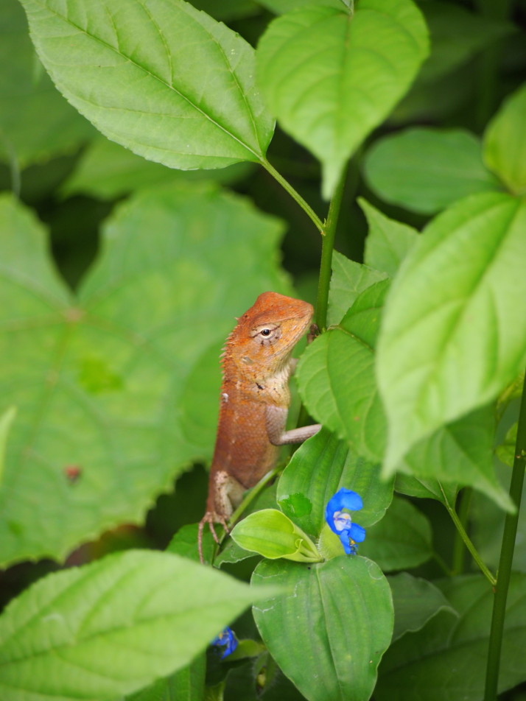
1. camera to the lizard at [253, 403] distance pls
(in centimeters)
38.4 cm.
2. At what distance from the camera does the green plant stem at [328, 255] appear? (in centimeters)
Around 29.9 cm.
